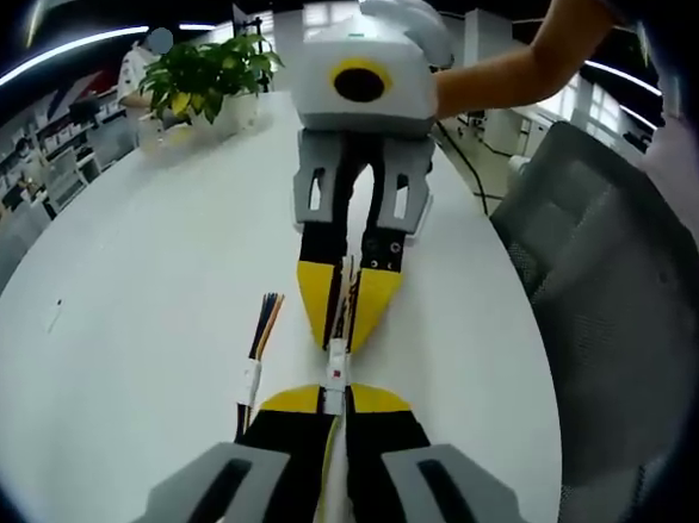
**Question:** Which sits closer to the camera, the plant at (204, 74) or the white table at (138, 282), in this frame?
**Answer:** The white table.

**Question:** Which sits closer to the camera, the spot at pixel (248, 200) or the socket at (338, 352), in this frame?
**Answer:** The socket at (338, 352).

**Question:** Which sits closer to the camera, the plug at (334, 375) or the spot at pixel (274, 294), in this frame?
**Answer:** The plug at (334, 375).

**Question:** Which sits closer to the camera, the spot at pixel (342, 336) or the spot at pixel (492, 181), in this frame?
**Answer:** The spot at pixel (342, 336).

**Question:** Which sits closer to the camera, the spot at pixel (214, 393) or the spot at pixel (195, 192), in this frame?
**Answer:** The spot at pixel (214, 393).

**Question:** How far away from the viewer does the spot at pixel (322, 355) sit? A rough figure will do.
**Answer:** About 169 millimeters.

